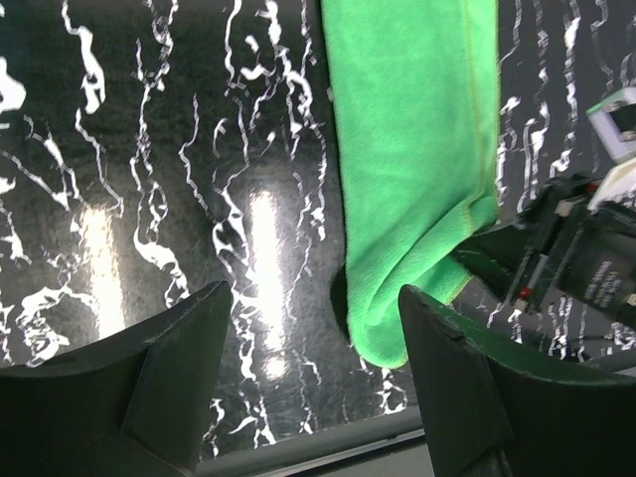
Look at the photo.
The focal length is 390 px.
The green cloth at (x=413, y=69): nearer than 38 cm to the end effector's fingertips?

Yes.

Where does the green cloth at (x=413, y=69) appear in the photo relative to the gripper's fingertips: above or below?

Above.

